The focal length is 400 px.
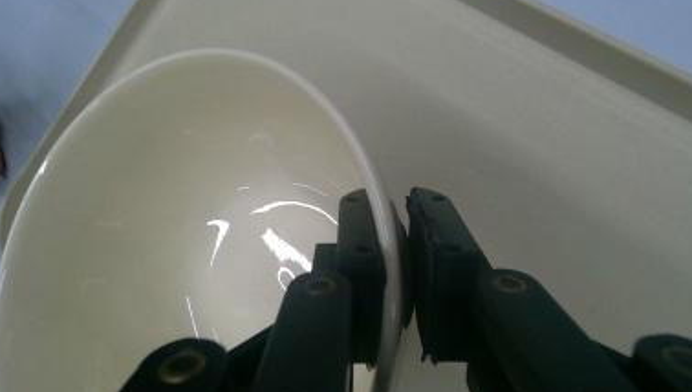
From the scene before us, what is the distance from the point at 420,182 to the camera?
0.167m

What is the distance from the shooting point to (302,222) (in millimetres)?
152

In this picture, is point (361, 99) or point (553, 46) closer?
point (553, 46)

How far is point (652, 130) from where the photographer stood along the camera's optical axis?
0.137 metres

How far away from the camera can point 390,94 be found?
177mm

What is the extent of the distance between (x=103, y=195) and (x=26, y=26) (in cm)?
25.9

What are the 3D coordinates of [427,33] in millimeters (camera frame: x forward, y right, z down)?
(174, 36, -72)

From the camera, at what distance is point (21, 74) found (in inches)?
11.04

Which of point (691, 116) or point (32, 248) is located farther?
point (691, 116)

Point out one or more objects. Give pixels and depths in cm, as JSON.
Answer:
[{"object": "bowl", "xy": [173, 231], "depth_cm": 13.8}, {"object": "tray", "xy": [566, 176], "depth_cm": 14.6}]

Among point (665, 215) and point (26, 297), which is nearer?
point (26, 297)

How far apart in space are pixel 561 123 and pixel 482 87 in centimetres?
3.4

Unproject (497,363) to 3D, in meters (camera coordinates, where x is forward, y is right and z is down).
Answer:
(0.059, 0.023, 0.025)

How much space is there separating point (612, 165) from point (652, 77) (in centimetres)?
3.2

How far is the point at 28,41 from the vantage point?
28.3cm

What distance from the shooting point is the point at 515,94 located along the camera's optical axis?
157mm

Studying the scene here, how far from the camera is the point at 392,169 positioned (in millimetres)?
172

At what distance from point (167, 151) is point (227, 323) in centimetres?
7.7
